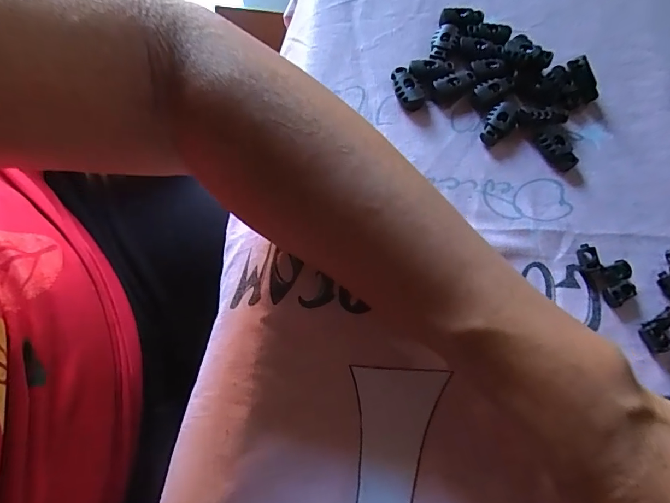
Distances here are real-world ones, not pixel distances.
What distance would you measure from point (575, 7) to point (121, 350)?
0.38 metres

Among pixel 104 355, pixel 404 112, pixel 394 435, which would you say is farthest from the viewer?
pixel 404 112

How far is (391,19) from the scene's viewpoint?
289mm

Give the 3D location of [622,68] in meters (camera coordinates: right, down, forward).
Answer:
(0.192, -0.122, 0.281)

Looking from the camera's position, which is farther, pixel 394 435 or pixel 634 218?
pixel 634 218

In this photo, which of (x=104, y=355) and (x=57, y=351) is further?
(x=104, y=355)

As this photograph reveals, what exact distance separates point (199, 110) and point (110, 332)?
0.15 m

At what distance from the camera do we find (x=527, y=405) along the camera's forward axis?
149 millimetres

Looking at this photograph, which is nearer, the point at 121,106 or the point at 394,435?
the point at 121,106

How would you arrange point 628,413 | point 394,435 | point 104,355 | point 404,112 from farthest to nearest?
point 404,112
point 104,355
point 394,435
point 628,413

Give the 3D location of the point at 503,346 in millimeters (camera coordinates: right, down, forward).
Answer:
(60, 34, 149)

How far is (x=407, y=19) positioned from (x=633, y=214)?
0.623 ft

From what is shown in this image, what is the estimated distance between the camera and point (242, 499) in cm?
18.2

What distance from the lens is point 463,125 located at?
260mm

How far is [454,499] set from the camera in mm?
185

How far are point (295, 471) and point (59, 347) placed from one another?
12.8 cm

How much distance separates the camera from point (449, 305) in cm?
15.2

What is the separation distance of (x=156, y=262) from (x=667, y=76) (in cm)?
36.2

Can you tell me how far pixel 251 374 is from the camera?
0.667ft

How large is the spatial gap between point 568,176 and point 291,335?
18.5cm

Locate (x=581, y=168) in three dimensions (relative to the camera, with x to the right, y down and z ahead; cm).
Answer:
(14.7, -4.9, 25.1)

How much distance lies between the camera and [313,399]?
0.20m

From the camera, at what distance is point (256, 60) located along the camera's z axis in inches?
6.22
